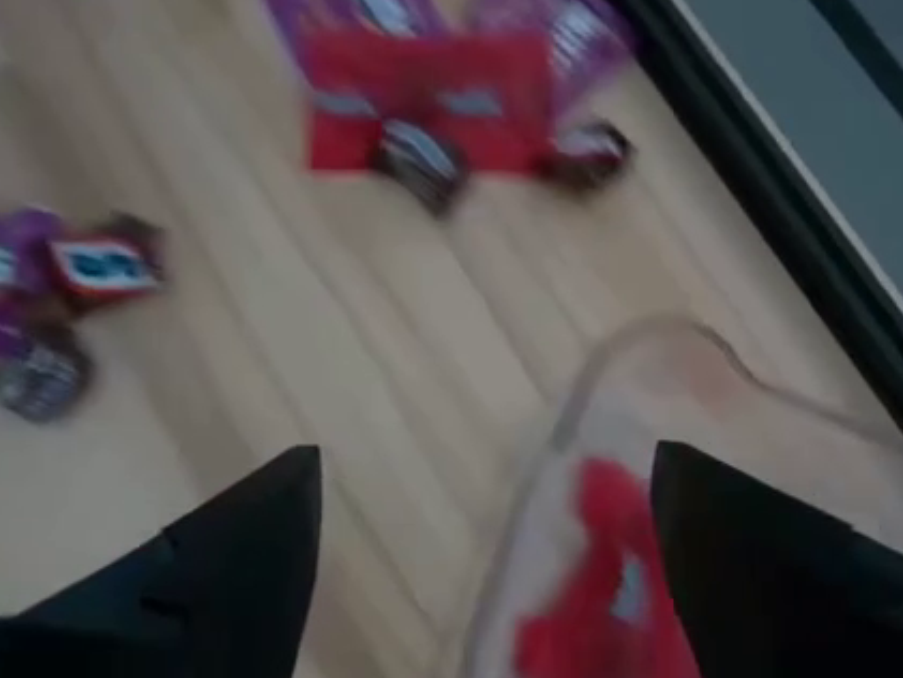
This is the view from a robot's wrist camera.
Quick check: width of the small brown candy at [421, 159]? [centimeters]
2.3 centimeters
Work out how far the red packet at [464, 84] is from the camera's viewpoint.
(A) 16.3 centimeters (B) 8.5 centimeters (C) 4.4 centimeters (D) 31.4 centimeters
D
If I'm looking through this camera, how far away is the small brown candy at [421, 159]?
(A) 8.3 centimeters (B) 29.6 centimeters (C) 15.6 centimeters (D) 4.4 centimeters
B
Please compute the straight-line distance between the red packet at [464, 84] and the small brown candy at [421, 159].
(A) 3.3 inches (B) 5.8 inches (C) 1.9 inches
C
